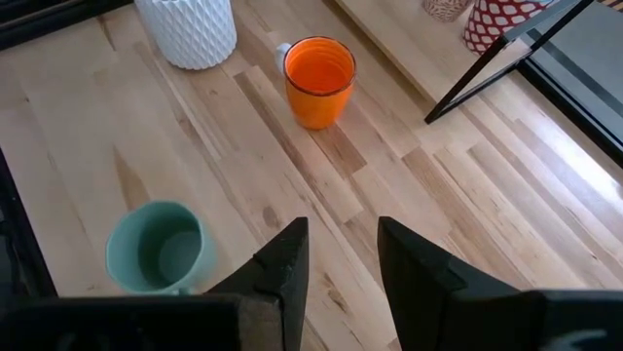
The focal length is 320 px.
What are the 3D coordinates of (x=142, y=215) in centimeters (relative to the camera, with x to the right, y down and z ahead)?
(-17.5, 3.9, 31.4)

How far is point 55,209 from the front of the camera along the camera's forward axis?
1.300 feet

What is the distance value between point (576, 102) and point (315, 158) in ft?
1.360

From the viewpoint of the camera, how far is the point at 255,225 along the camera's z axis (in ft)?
1.328

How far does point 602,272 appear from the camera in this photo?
40.9 cm

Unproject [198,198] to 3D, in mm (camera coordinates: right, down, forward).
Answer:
(-157, 28, 413)

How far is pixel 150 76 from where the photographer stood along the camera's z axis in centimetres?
47.7

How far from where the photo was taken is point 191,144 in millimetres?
440

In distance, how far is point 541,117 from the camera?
493mm

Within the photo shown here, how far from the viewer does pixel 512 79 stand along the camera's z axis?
20.36 inches

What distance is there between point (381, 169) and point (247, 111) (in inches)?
8.30

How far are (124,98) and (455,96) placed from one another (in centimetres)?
46.2

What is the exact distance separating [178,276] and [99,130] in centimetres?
24.1

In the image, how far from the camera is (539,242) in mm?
419

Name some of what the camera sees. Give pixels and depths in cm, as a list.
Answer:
- orange mug [319,80]: 42.6 cm
- white patterned pen holder [187,28]: 40.9 cm
- green mug [155,248]: 36.3 cm

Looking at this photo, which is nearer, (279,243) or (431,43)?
(279,243)

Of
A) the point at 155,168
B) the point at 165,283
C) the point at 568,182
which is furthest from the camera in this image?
the point at 568,182

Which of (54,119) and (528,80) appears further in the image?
(528,80)
